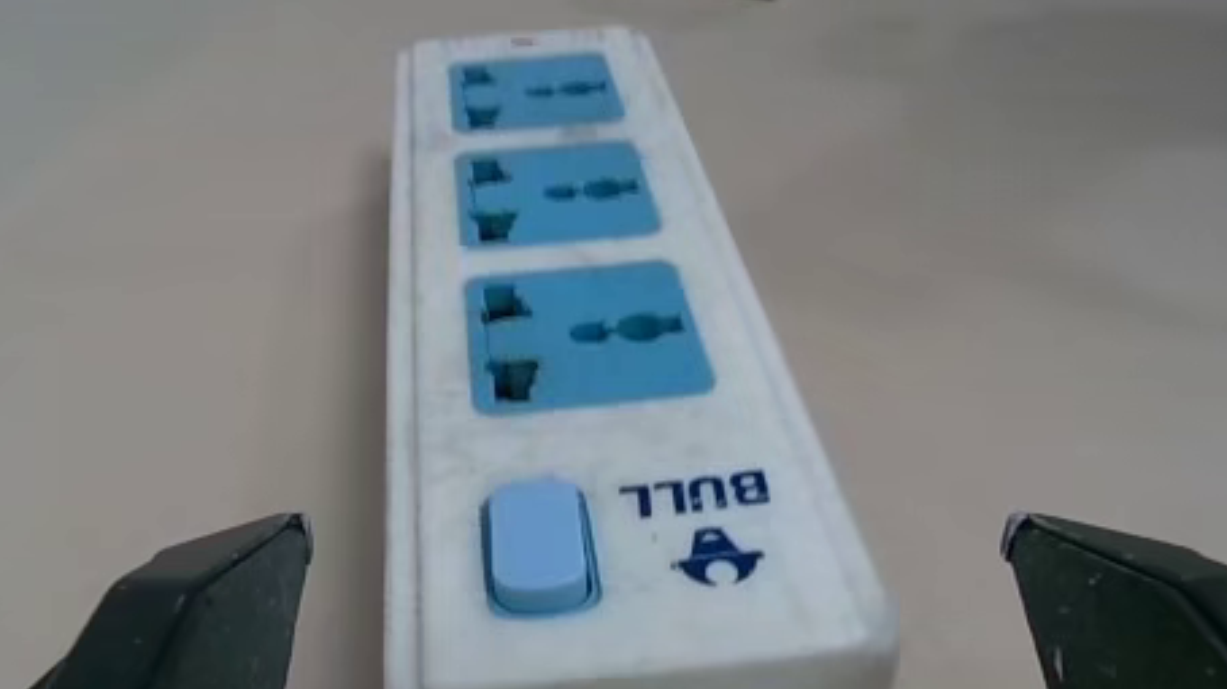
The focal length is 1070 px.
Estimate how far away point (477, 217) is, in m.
0.177
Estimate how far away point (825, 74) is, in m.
0.276
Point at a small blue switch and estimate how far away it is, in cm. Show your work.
Pixel: (539, 555)
Endpoints: (485, 554), (590, 540)
Size in pixels = sqrt((590 - 485)^2 + (554 - 540)^2) = 106 px
Actual size ≈ 1.2 cm
Depth = focal length * actual size / size in pixels = 1070 * 1.2 / 106 = 12.1 cm
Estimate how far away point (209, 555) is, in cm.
8.8
